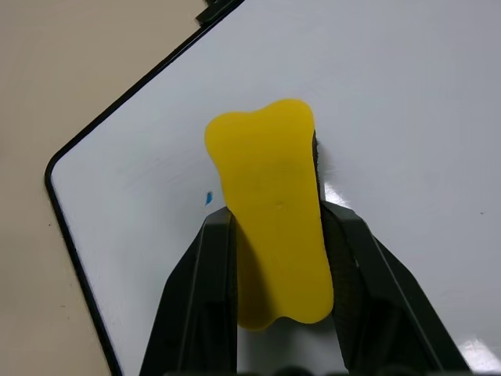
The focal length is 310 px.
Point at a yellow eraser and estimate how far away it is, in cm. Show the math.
Position in the image: (260, 149)
Edges: (257, 110), (281, 316)
Apparent span = √((281 - 257)² + (316 - 110)²) = 207 px
Physical span ≈ 6.0 cm
Depth = focal length × physical span / apparent span = 310 × 6.0 / 207 = 9.0 cm
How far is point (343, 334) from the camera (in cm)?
7.5
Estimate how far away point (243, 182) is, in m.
0.091
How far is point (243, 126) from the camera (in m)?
0.095
